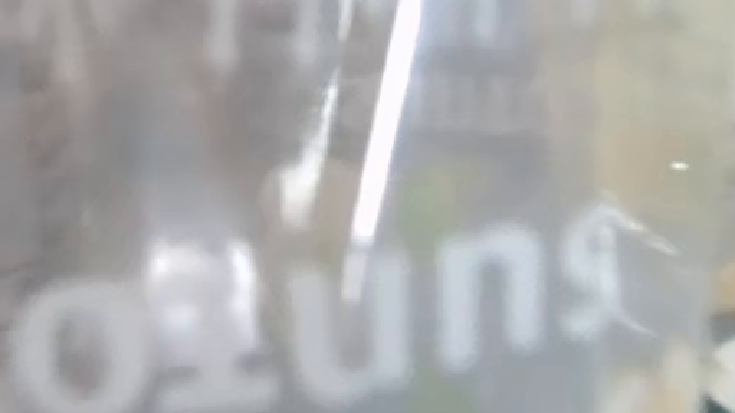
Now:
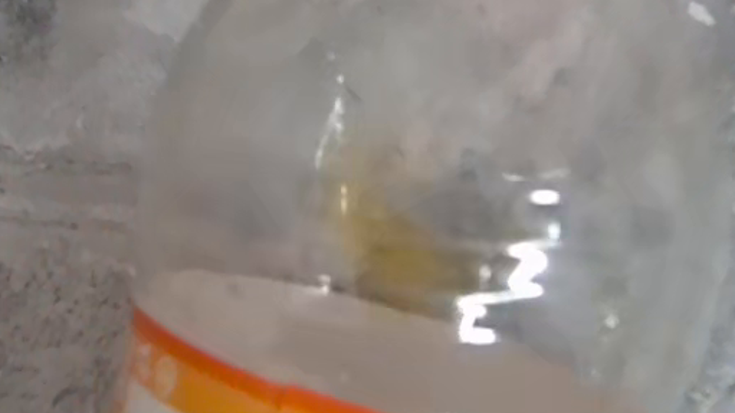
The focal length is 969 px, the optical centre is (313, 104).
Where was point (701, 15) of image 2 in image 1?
out of view
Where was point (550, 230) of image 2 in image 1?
moved
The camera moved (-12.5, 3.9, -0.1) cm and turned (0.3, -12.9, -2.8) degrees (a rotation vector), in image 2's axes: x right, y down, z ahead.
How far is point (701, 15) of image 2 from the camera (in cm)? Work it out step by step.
In image 1: out of view, so can't triangulate
Estimated depth ≈ 13.3 cm
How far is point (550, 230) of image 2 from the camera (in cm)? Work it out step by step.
In image 1: it moved, so can't triangulate
Estimated depth ≈ 8.8 cm
